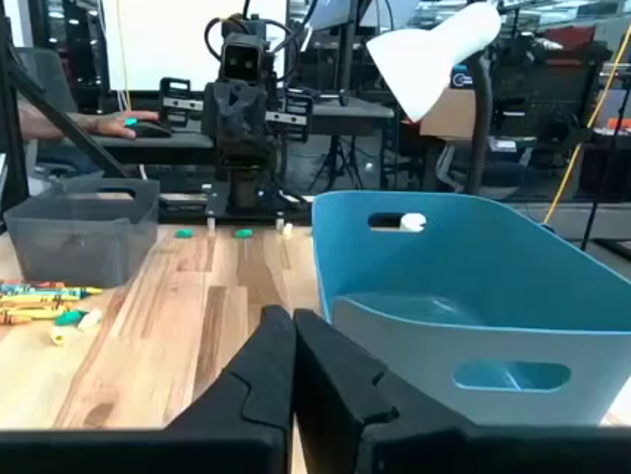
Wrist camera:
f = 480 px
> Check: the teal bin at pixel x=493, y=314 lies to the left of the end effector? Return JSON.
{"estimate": false}
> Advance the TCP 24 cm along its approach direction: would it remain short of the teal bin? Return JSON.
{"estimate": true}
